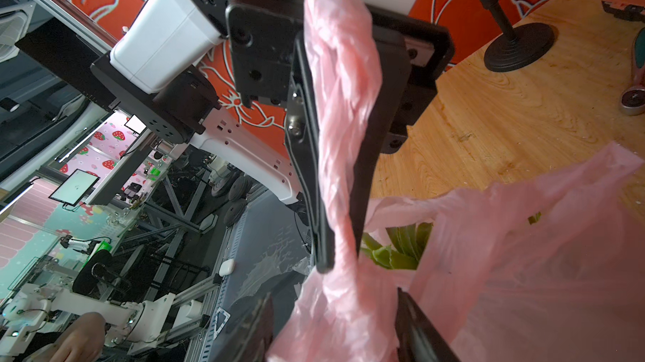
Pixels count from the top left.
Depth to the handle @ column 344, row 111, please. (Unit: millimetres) 71 mm.
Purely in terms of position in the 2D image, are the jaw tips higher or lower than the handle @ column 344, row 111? Lower.
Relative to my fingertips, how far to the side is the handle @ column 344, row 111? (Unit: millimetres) Right 2 mm.
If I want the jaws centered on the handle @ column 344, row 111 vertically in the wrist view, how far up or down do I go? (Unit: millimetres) Up 71 mm.
